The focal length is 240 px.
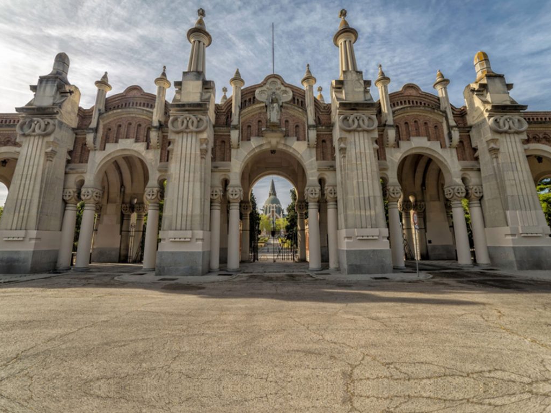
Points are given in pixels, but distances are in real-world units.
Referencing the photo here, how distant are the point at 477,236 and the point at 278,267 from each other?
12.6m

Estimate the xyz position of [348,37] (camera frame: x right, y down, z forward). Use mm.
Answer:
(4693, -10914, 15384)

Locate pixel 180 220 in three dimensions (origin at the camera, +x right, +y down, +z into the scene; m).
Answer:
(-5.09, 0.75, 12.77)

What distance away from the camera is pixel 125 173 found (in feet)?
70.2

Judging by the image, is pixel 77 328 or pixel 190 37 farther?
pixel 190 37

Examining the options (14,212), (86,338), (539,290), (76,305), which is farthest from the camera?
(14,212)

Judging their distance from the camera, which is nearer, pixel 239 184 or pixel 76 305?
pixel 76 305

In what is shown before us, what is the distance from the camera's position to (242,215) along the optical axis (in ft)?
67.0

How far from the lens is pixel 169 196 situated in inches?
513

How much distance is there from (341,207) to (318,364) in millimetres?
10759

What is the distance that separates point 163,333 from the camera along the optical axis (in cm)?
442

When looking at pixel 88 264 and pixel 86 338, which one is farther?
pixel 88 264

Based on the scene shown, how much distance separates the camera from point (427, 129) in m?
15.7

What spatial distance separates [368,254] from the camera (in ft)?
40.4

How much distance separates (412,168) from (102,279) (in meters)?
23.8

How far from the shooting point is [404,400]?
8.02ft

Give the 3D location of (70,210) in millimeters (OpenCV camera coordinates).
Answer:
(-12781, 228, 14890)

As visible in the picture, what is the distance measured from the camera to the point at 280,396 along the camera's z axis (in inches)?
99.2

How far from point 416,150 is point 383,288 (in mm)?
10703

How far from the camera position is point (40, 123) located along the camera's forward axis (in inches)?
563

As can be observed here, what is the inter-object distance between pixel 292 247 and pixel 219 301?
54.0 ft

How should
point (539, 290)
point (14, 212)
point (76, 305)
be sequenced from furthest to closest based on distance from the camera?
1. point (14, 212)
2. point (539, 290)
3. point (76, 305)

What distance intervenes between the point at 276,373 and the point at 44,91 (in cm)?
2097
